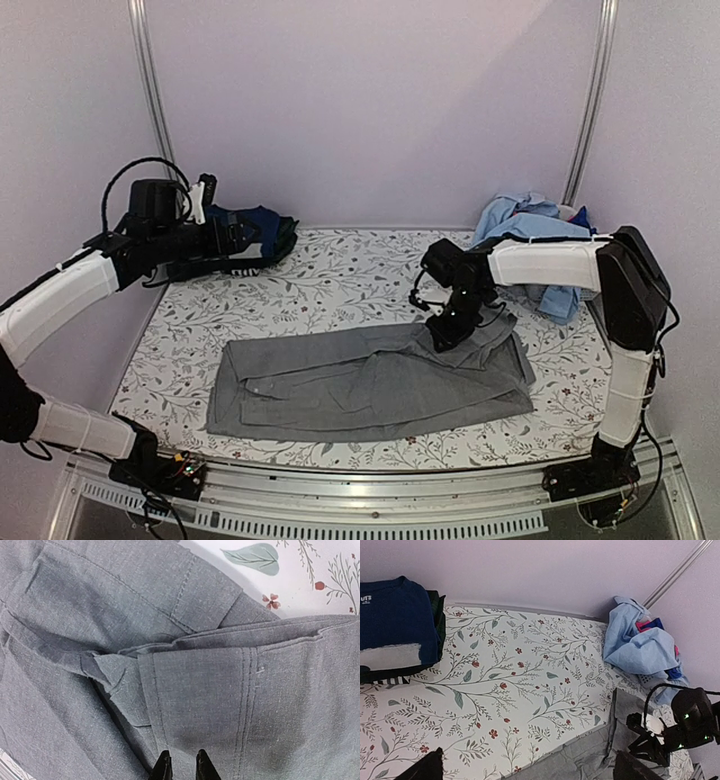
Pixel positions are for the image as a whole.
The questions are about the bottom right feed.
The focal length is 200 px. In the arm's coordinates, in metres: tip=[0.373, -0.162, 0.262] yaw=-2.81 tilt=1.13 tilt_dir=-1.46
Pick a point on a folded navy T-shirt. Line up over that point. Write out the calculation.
Folded navy T-shirt: at (387, 612)
Where the gripper would land: (462, 779)
Offset right in the picture ≈ -0.192 m
Offset up in the picture ≈ 0.224 m
Picture right, in the arm's axes = (cos(yaw), sin(yaw)) = (cos(-2.81), sin(-2.81)) = (-0.946, -0.326)
Picture up, in the arm's axes = (-sin(yaw), cos(yaw)) = (0.326, -0.946)
Move = offset right * picture right + offset up * picture up = -0.192 * (-0.946, -0.326) + 0.224 * (0.326, -0.946) = (0.255, -0.149) m
Goal = tip + move = (0.373, -0.162) + (0.255, -0.149) = (0.628, -0.311) m
Length of the move = sqrt(0.255^2 + (-0.149)^2) = 0.295 m
Lined up to begin with (within 0.02 m)? 0.295 >= 0.02, so no
